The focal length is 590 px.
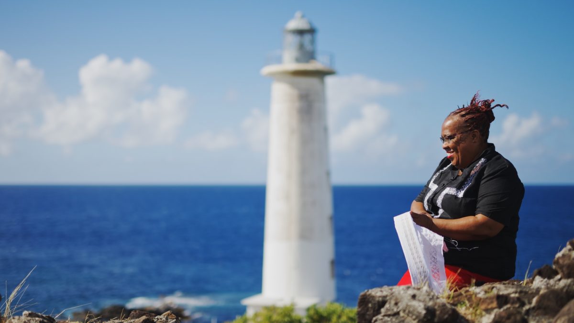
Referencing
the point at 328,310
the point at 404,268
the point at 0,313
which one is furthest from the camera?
the point at 404,268

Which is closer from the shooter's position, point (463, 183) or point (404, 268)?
point (463, 183)

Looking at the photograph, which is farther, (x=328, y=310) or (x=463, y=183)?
(x=328, y=310)

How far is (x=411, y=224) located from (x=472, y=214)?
0.37m

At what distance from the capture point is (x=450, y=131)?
3.74 meters

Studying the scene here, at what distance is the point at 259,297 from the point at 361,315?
1575cm

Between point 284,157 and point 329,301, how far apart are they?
4.81 metres

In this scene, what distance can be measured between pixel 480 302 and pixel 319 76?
16460 millimetres

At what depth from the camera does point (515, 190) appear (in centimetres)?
342

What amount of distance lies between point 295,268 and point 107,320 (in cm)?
1451

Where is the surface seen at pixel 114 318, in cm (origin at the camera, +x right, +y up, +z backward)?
(-133, -121, -454)

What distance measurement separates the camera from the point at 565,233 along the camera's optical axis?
63281mm

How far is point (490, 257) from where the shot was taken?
3629mm

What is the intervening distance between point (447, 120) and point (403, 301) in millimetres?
1185

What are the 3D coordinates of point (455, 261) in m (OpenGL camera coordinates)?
(1.07, -0.63, -3.73)

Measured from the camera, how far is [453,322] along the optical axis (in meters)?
3.35

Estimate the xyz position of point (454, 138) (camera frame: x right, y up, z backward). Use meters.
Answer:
(1.06, 0.15, -3.74)

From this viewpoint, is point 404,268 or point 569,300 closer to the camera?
point 569,300

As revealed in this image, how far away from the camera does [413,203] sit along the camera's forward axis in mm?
3992

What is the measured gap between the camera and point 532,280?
3.64m

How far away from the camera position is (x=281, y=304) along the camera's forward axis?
1805 cm

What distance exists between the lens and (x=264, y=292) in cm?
1920

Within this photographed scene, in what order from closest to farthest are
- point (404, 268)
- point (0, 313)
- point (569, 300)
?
point (569, 300) → point (0, 313) → point (404, 268)
